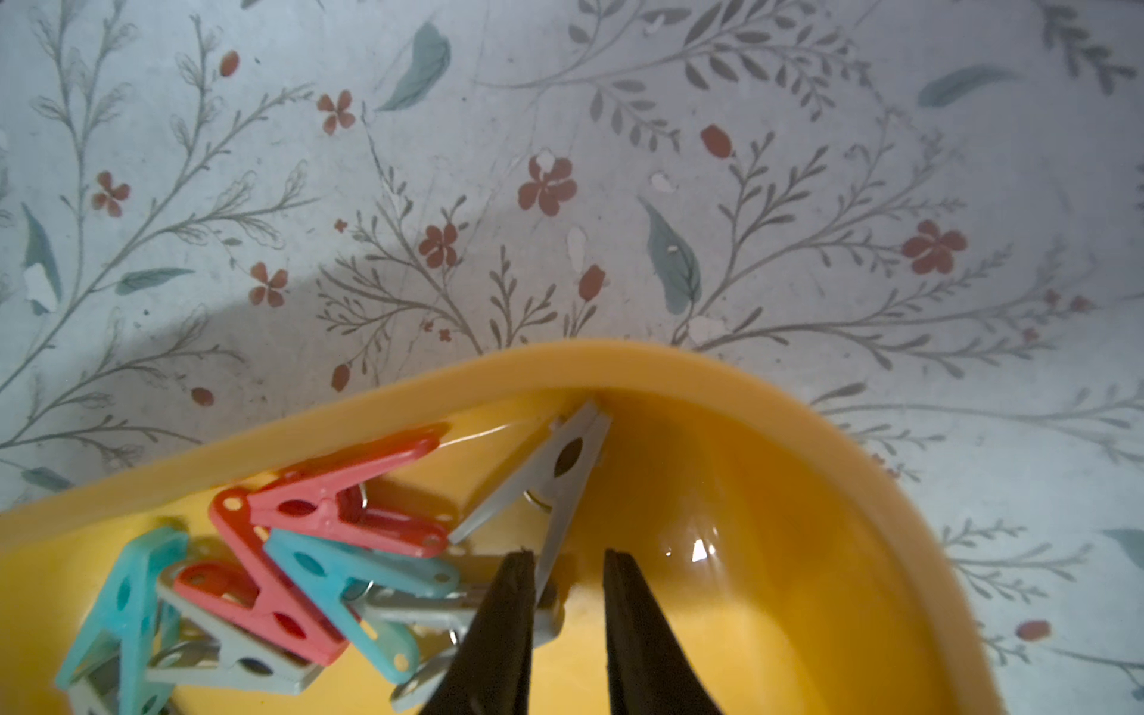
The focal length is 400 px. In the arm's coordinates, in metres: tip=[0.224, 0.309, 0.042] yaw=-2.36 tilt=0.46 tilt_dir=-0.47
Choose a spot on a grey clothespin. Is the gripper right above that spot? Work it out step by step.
Grey clothespin: pixel (550, 478)
Spot straight below the gripper: (581, 533)
Gap right in the image ~ -0.009 m
Gap up in the image ~ 0.017 m
Image right, in the arm's axes = (cos(yaw), sin(yaw)) = (cos(-2.36), sin(-2.36)) = (-0.710, -0.704)
Image up, in the arm's axes = (-sin(yaw), cos(yaw)) = (0.704, -0.710)
Move = gap right * image right + gap up * image up = -0.009 * (-0.710, -0.704) + 0.017 * (0.704, -0.710) = (0.018, -0.006) m
New position = tip + move = (0.224, 0.309) + (0.018, -0.006) = (0.242, 0.303) m
Distance to move = sqrt(0.018**2 + (-0.006)**2) = 0.019 m
Lined up (within 0.02 m)? 0.019 < 0.02, so yes
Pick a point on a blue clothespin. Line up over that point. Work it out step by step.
Blue clothespin: pixel (328, 567)
Spot straight below the gripper: (581, 533)
Gap right in the image ~ -0.071 m
Gap up in the image ~ -0.008 m
Image right, in the arm's axes = (cos(yaw), sin(yaw)) = (cos(-2.36), sin(-2.36)) = (-0.710, -0.704)
Image up, in the arm's axes = (-sin(yaw), cos(yaw)) = (0.704, -0.710)
Move = gap right * image right + gap up * image up = -0.071 * (-0.710, -0.704) + (-0.008) * (0.704, -0.710) = (0.045, 0.056) m
New position = tip + move = (0.224, 0.309) + (0.045, 0.056) = (0.269, 0.365) m
Distance to move = sqrt(0.045**2 + 0.056**2) = 0.072 m
Lined up already (within 0.02 m)? 0.072 >= 0.02, so no
